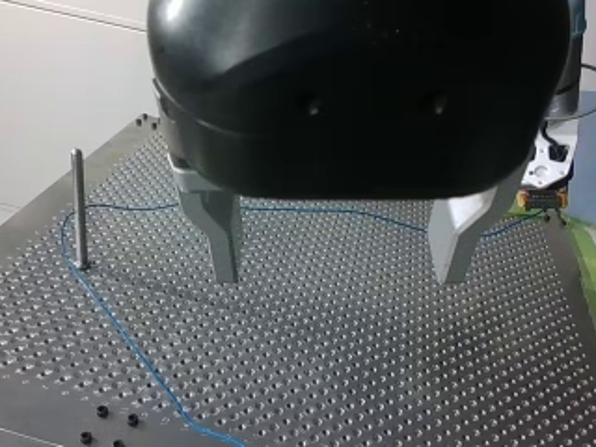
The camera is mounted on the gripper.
[request] Using depth, how far is the surface at (269,265) from the surface at (513,315)?
A: 0.192 m
B: 0.334 m
[reply] B: 0.334 m
[request] Kindly provide the distance between the surface at (216,364) and the surface at (516,315).
A: 0.220 m
B: 0.414 m
[reply] B: 0.414 m
[request] How far off is the surface at (546,218) from the surface at (250,347)?
A: 0.304 m
B: 0.655 m
[reply] B: 0.655 m
[request] Give me the range from the camera to the surface at (513,315).
A: 0.481 m
B: 0.306 m
C: 0.758 m
[reply] C: 0.758 m
[request] Need depth of the surface at (516,315) from the camera.
A: 0.759 m
B: 1.323 m
[reply] A: 0.759 m
[request] Say which is nearer to the lens: the surface at (269,265) or the surface at (250,347).
A: the surface at (269,265)
B: the surface at (250,347)
[reply] B: the surface at (250,347)
[request] Judging by depth only, is the surface at (216,364) nearer to the viewer than the surface at (468,300)?
A: No
B: Yes
[reply] B: Yes
[request] please estimate depth for the surface at (546,218)
A: 0.603 m
B: 1.737 m
C: 0.355 m
D: 1.023 m
[reply] D: 1.023 m
